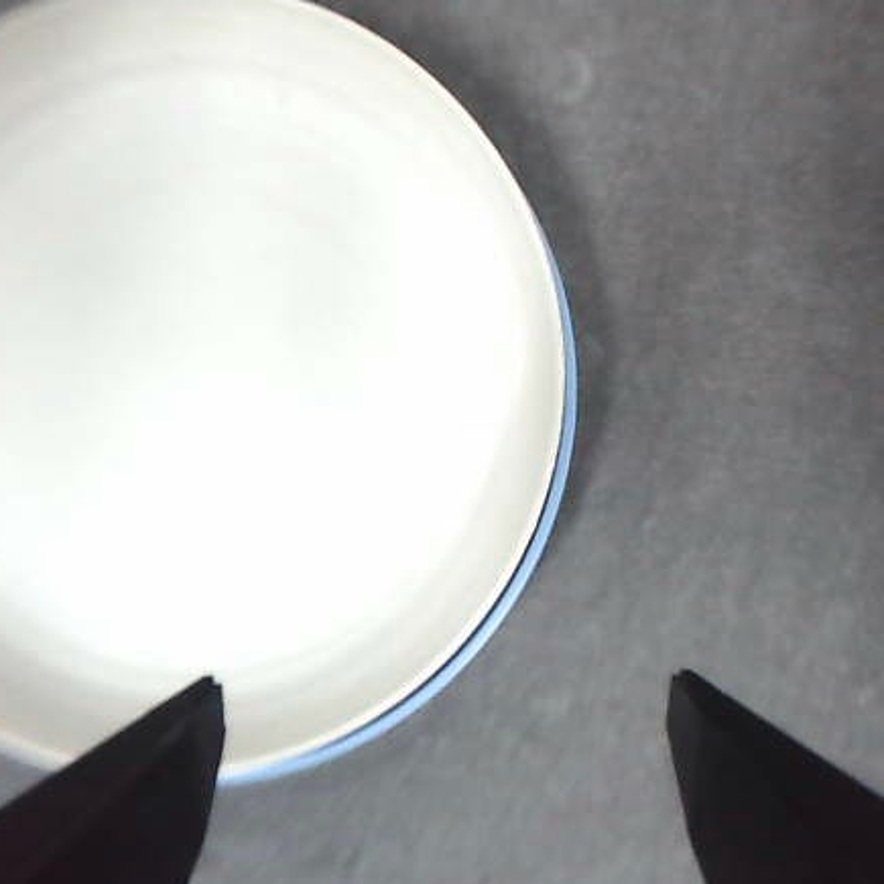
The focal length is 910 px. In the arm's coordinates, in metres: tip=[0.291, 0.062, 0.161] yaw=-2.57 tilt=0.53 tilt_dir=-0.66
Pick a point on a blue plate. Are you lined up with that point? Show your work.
Blue plate: at (557, 427)
Going straight down, the gripper lands at: (536, 653)
Error right in the picture ≈ 0.007 m
Error up in the picture ≈ 0.059 m
Picture right, in the arm's axes = (cos(yaw), sin(yaw)) = (cos(-2.57), sin(-2.57)) = (-0.841, -0.541)
Picture up, in the arm's axes = (-sin(yaw), cos(yaw)) = (0.541, -0.841)
Move = error right × picture right + error up × picture up = 0.007 × (-0.841, -0.541) + 0.059 × (0.541, -0.841) = (0.026, -0.053) m
Target = tip + move = (0.291, 0.062) + (0.026, -0.053) = (0.317, 0.009) m
Distance to move = √(0.026² + (-0.053)²) = 0.059 m
Lined up (within 0.02 m)? 0.059 ≥ 0.02, so no
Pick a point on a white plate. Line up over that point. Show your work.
White plate: at (167, 389)
Going straight down, the gripper lands at: (536, 653)
Error right in the picture ≈ -0.106 m
Error up in the picture ≈ 0.074 m
Picture right, in the arm's axes = (cos(yaw), sin(yaw)) = (cos(-2.57), sin(-2.57)) = (-0.841, -0.541)
Picture up, in the arm's axes = (-sin(yaw), cos(yaw)) = (0.541, -0.841)
Move = error right × picture right + error up × picture up = -0.106 × (-0.841, -0.541) + 0.074 × (0.541, -0.841) = (0.129, -0.005) m
Target = tip + move = (0.291, 0.062) + (0.129, -0.005) = (0.420, 0.057) m
Distance to move = √(0.129² + (-0.005)²) = 0.129 m
Lined up to begin with (within 0.02 m)? 0.129 ≥ 0.02, so no
